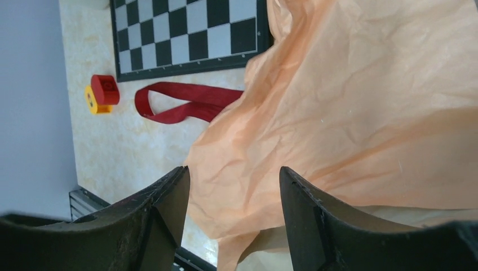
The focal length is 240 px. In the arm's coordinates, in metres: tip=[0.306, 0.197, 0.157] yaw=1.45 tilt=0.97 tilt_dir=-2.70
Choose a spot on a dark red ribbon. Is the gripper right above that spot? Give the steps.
Dark red ribbon: pixel (208, 98)
Going straight down, the gripper lands at: (303, 149)
Gap right in the picture ≈ -0.151 m
Gap up in the picture ≈ 0.054 m
Picture right, in the arm's axes = (cos(yaw), sin(yaw)) = (cos(1.45), sin(1.45)) = (0.121, 0.993)
Picture up, in the arm's axes = (-sin(yaw), cos(yaw)) = (-0.993, 0.121)
Move = gap right × picture right + gap up × picture up = -0.151 × (0.121, 0.993) + 0.054 × (-0.993, 0.121) = (-0.072, -0.143) m
Goal = tip + move = (0.306, 0.197) + (-0.072, -0.143) = (0.234, 0.054) m
Distance to move = √((-0.072)² + (-0.143)²) = 0.160 m
Lined up (within 0.02 m)? 0.160 ≥ 0.02, so no
